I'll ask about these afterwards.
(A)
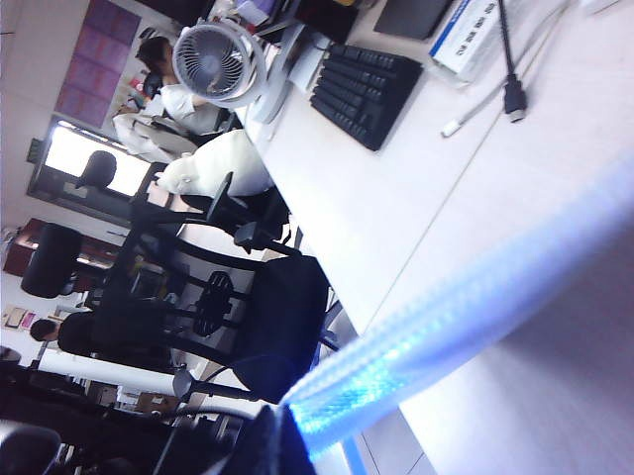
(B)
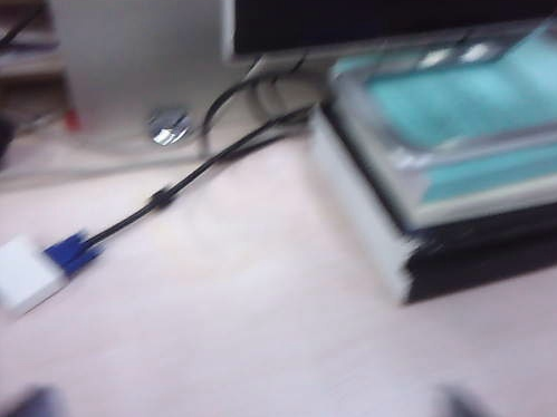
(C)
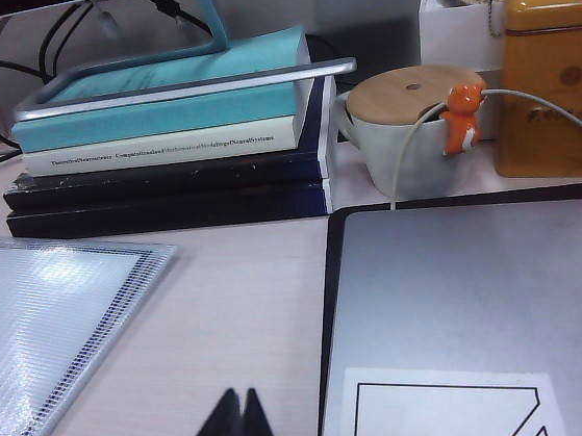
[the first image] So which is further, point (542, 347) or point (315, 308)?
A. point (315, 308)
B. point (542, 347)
A
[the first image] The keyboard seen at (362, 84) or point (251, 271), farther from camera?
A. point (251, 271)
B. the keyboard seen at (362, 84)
A
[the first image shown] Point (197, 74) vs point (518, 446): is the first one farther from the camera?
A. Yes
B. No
A
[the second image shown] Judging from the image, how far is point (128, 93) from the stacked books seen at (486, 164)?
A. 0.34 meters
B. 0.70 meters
A
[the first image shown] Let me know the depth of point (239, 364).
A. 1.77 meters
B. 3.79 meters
A
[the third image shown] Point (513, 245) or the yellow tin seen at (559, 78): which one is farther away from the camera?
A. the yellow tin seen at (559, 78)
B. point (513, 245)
A
